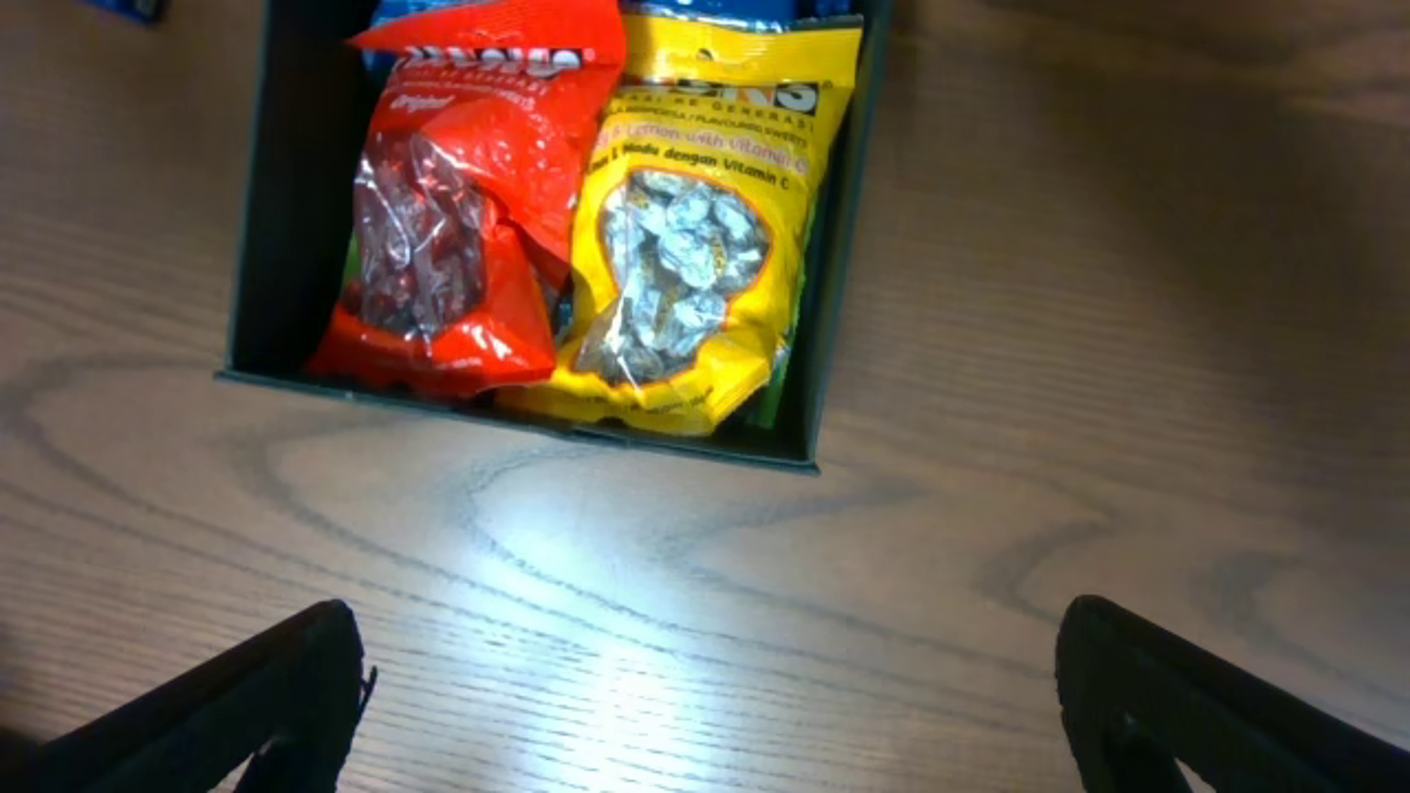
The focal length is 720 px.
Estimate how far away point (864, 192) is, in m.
0.297
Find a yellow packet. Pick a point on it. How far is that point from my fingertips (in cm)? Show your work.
Where the fingertips would meet: at (696, 655), depth ≈ 9.5 cm
Yellow packet: at (728, 109), depth ≈ 24.3 cm
Forward = object depth - fingertip depth = 24.3 - 9.5 = 14.8 cm
Right of the fingertips ≈ 1.0 cm
Down from the fingertips ≈ -13.1 cm
Straight-line distance = √(forward² + right² + down²) = √(14.8² + 1.0² + (-13.1)²) = 19.8 cm
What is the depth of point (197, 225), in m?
0.310
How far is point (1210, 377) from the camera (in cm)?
29.5
